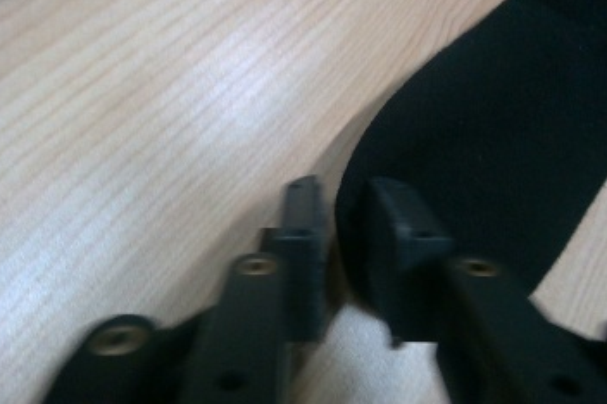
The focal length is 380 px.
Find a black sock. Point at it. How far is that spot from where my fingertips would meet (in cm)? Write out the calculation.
Where the fingertips would meet: at (342, 222), depth ≈ 11.4 cm
Black sock: at (507, 130), depth ≈ 13.1 cm
Ahead = object depth - fingertip depth = 13.1 - 11.4 = 1.7 cm
Right of the fingertips ≈ 6.0 cm
Down from the fingertips ≈ -3.1 cm
Total distance = sqrt(ahead^2 + right^2 + down^2) = sqrt(1.7^2 + 6.0^2 + (-3.1)^2) = 7.0 cm
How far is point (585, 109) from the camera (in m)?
0.147
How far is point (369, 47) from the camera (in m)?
0.146
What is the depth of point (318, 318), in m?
0.075
